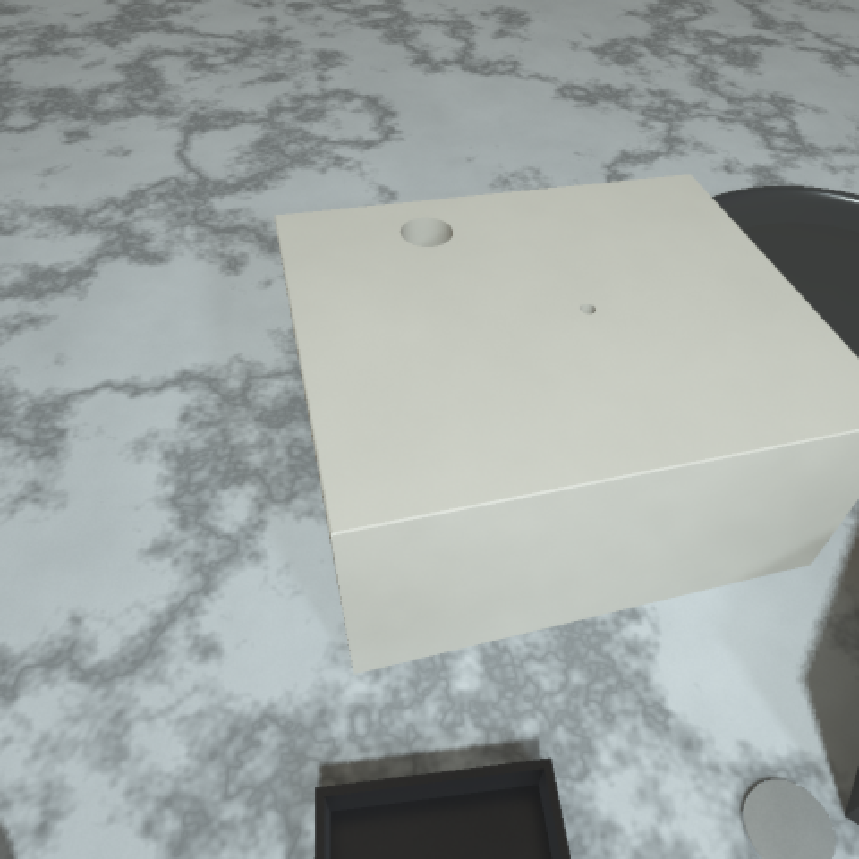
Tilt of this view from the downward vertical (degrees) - 42°
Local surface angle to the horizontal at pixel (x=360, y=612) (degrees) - 90°
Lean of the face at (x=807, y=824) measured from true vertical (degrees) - 90°
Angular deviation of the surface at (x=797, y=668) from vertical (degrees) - 90°
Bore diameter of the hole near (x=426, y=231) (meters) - 0.019 meters
